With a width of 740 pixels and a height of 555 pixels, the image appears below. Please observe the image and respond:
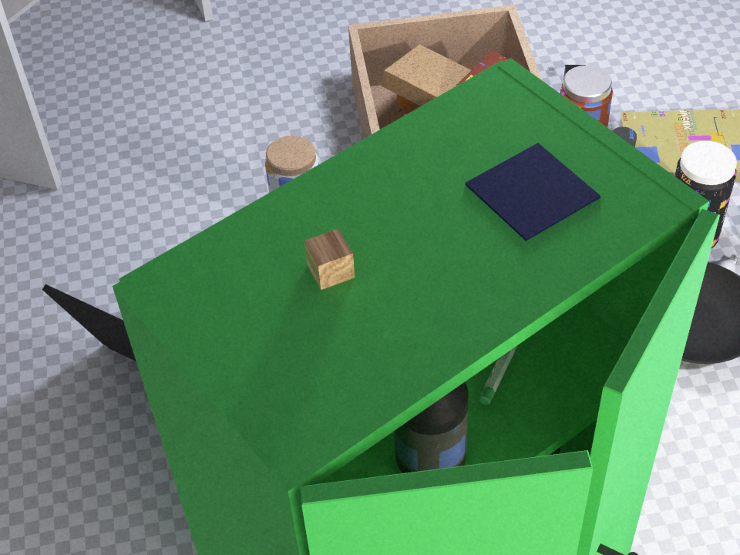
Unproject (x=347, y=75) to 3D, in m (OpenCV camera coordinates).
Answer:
(-0.037, -0.328, 1.957)

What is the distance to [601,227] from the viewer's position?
90.1 centimetres

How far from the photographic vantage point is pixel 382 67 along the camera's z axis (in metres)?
1.906

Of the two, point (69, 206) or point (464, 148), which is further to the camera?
point (69, 206)

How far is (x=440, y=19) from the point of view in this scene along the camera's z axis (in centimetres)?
185.1

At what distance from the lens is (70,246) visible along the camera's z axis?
1.739 meters

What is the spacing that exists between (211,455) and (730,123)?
1.187 metres

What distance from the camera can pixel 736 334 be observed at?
5.180 feet

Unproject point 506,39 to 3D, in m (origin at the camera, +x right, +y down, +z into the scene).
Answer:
(0.214, -0.375, 1.900)

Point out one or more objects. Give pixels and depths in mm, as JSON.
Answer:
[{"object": "tile", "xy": [532, 191], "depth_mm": 924}]

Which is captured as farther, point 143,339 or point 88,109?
point 88,109

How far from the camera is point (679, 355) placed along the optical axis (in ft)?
3.349

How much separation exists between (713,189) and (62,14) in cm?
115.8

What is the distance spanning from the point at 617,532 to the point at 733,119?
0.914 meters

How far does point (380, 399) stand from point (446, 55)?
3.888 ft

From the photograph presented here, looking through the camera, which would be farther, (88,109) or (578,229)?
(88,109)

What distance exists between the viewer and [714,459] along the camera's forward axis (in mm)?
1470

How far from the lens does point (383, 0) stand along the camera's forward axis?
2079mm
